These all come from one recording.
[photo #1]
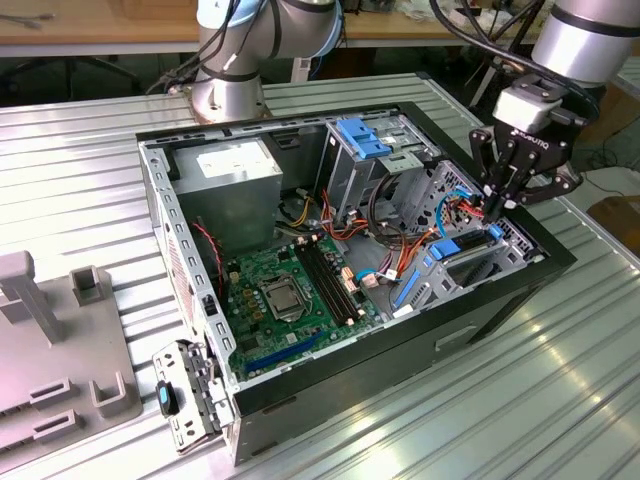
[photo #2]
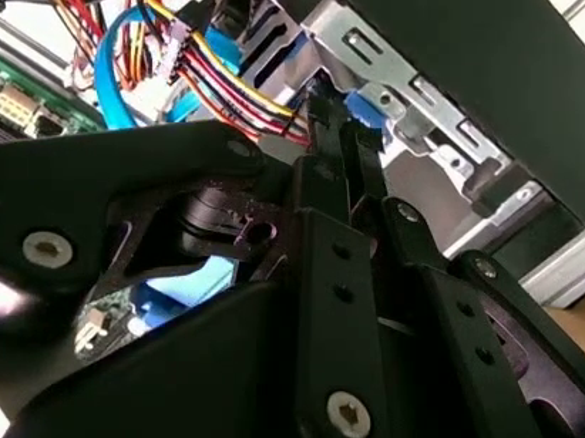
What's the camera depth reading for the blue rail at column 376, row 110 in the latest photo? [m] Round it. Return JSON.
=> {"result_m": 0.17}
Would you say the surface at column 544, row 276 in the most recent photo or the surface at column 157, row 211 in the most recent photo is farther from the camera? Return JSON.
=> {"result": "surface at column 544, row 276 in the most recent photo"}
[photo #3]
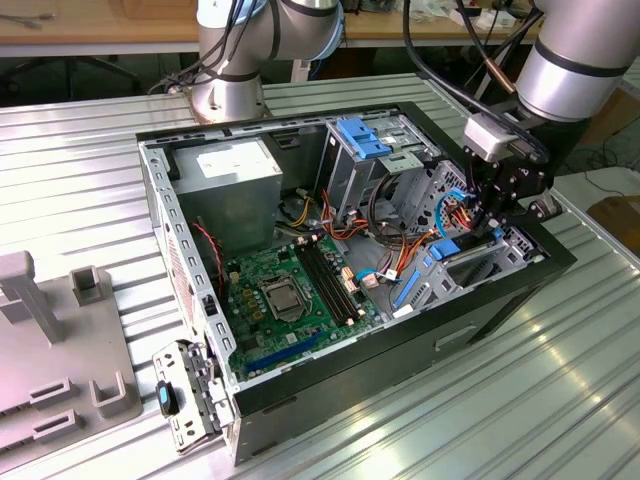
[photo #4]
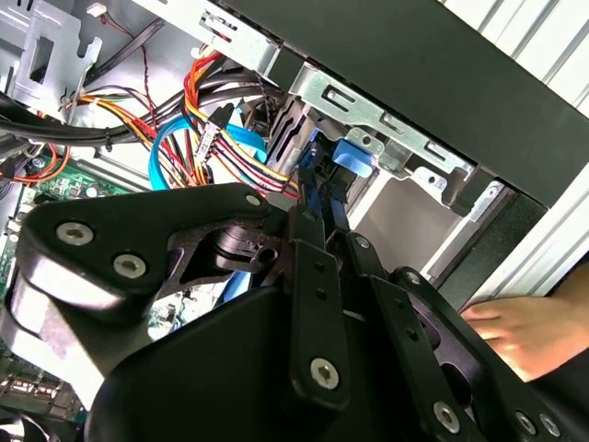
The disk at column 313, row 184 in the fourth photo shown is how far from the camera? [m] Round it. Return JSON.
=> {"result_m": 0.15}
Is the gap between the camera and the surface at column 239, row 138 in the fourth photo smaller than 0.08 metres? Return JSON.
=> {"result": false}
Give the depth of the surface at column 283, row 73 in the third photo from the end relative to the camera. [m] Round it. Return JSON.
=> {"result_m": 0.19}
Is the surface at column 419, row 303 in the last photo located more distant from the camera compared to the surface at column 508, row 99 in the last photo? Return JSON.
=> {"result": false}
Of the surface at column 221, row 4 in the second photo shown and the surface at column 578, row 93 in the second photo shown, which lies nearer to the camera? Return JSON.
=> {"result": "surface at column 578, row 93 in the second photo shown"}
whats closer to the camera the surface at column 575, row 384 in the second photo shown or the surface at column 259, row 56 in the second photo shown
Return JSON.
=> {"result": "surface at column 575, row 384 in the second photo shown"}
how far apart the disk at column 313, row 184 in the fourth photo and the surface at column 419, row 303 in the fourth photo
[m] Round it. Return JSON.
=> {"result_m": 0.06}
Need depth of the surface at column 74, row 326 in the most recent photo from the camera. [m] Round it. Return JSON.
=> {"result_m": 0.06}
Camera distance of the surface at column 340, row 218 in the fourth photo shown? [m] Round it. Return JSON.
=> {"result_m": 0.14}
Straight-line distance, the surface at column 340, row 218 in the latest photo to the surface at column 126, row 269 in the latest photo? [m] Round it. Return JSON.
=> {"result_m": 0.09}
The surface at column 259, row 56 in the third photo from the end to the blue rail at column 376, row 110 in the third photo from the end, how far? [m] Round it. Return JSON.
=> {"result_m": 0.07}
